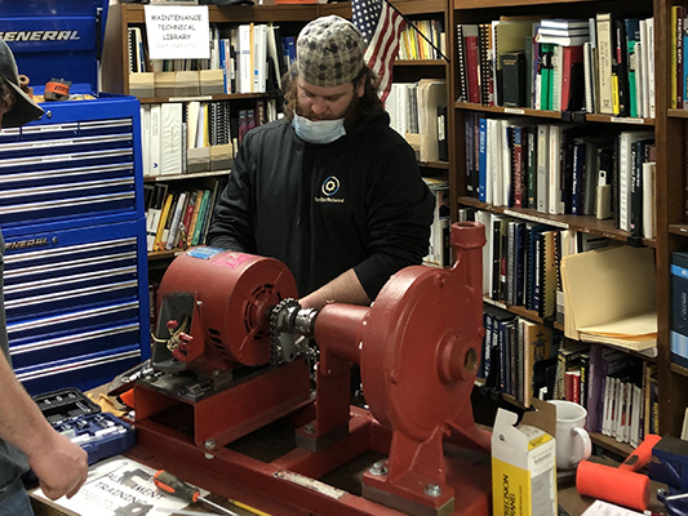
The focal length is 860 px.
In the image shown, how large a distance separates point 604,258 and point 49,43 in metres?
2.09

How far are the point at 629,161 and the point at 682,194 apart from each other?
0.76 ft

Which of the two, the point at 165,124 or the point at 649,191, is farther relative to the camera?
the point at 165,124

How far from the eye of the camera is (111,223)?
3.14 meters

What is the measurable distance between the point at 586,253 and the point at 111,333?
1.72 meters

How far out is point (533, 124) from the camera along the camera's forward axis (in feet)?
10.5

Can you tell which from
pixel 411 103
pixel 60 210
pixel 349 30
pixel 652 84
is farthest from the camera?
pixel 411 103

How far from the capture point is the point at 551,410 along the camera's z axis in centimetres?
142

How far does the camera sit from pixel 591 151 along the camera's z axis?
9.64ft

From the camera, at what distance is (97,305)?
3.14 metres

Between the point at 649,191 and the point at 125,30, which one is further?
the point at 125,30

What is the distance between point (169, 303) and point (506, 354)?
2049 millimetres

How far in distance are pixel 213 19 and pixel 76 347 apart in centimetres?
159

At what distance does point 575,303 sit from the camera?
282 centimetres

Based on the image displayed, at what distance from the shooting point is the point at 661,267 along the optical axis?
2.58 metres

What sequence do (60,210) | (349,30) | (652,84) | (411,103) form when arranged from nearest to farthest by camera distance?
(349,30)
(652,84)
(60,210)
(411,103)

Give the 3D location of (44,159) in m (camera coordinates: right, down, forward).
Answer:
(-1.05, -0.35, 2.99)

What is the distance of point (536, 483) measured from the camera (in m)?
1.30

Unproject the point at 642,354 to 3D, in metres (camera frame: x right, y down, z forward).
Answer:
(0.93, 0.30, 2.67)

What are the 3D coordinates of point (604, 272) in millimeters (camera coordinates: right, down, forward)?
(863, 49, 2848)

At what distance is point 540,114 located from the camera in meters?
3.01

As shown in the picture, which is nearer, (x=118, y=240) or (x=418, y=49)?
(x=118, y=240)

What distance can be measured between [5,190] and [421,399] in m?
2.13
